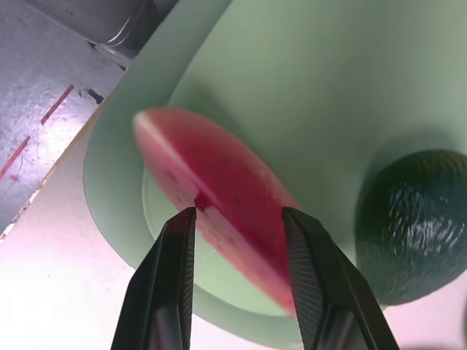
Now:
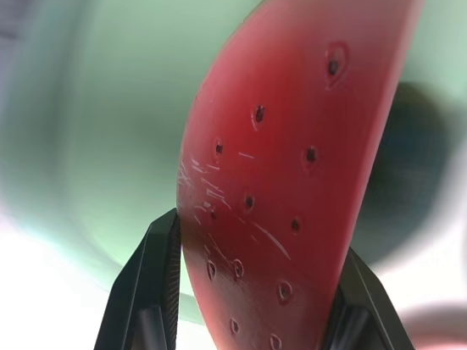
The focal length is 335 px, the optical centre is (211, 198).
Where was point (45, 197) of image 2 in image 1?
[119, 191]
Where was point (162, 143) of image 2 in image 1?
hidden
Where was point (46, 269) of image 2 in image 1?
[101, 258]
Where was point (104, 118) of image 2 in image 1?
hidden
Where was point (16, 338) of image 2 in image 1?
[55, 318]
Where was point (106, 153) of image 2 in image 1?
hidden
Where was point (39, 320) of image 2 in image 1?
[81, 305]
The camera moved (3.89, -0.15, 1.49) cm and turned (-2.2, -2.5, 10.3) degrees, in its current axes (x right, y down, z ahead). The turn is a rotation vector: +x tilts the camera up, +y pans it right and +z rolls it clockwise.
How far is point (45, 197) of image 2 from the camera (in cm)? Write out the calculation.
Same point in image 1: (119, 191)
Lens distortion: small
Without the rotation = (119, 191) rotated by (2.2, 2.5, -10.3) degrees = (134, 193)
Disparity in x = 134 - 45 = 89 px
Pixels from centre = 134 - 211 = -77 px
Depth = (focal length · move right - pixels from centre · move ahead) / disparity = (335 · 3.89 - (-77) · 1.49) / 89 = (1303.15 - (-114.73)) / 89 = 1417.88 / 89 = 15.9 cm
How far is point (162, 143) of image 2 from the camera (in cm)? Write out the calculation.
Same point in image 1: hidden, so can't triangulate
Estimated depth ≈ 15.2 cm
